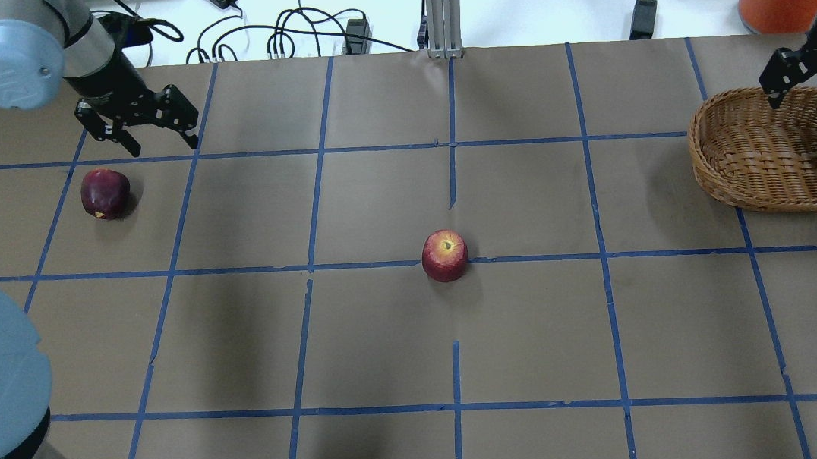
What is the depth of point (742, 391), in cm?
77.3
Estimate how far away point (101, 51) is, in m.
0.622
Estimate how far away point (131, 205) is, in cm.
95.5
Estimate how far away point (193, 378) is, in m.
0.827
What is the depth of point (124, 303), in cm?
88.5
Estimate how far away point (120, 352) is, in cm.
85.3
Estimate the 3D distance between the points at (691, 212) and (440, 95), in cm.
50.9
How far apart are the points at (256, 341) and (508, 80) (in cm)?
67.2
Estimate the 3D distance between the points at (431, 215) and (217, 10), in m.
0.839
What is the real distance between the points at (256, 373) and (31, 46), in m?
0.509
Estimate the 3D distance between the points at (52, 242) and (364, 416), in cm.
65.8
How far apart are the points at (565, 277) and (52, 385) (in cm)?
70.2
